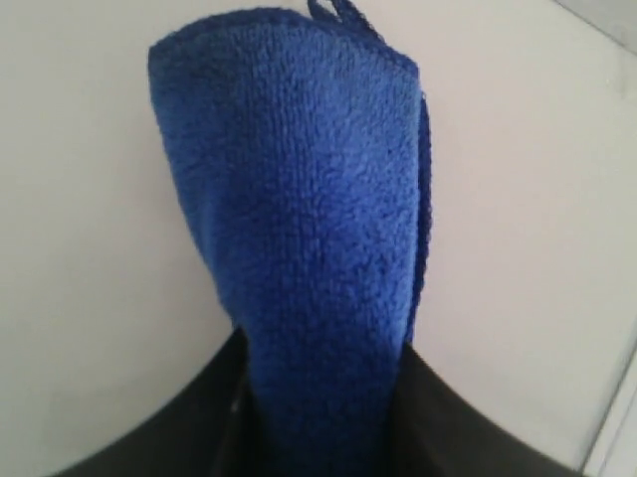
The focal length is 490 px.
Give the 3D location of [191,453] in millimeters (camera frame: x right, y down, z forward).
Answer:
(-16, 30, 64)

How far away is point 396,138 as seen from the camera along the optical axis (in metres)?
0.09

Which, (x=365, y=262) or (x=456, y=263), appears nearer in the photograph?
(x=365, y=262)

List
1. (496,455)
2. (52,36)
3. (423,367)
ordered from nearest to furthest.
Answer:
(496,455) → (423,367) → (52,36)

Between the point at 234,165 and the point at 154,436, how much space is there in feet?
0.14

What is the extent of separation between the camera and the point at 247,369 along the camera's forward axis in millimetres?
87

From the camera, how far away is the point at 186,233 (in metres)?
0.13

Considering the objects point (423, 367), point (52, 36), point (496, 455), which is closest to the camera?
point (496, 455)

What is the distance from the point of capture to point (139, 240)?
0.13 meters

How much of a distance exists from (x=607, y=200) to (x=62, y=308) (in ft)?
0.52

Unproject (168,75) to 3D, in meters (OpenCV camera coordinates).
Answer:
(-0.026, -0.026, 0.088)

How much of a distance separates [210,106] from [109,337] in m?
0.07

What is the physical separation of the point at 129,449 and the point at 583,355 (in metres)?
0.13

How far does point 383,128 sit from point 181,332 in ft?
0.26

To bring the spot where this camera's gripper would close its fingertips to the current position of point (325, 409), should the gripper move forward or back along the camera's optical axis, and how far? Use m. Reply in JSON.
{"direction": "back", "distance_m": 0.041}

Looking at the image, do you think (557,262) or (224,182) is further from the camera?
(557,262)

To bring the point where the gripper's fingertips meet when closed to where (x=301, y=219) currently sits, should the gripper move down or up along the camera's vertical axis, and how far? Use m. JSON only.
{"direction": "up", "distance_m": 0.032}

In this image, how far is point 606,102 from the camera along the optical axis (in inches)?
6.15

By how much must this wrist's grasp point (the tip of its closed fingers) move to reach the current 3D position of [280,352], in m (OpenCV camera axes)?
(-0.005, -0.010, -0.041)

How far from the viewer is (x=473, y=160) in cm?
14.7

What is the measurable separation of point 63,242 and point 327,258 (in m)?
0.08

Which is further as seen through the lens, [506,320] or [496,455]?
[506,320]

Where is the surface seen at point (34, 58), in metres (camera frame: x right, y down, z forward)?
(-0.075, -0.043, 0.132)

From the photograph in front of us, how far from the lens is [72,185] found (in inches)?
5.11

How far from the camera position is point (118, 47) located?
0.14 m

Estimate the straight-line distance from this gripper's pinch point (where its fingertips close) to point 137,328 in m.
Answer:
0.05

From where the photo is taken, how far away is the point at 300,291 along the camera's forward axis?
0.258ft
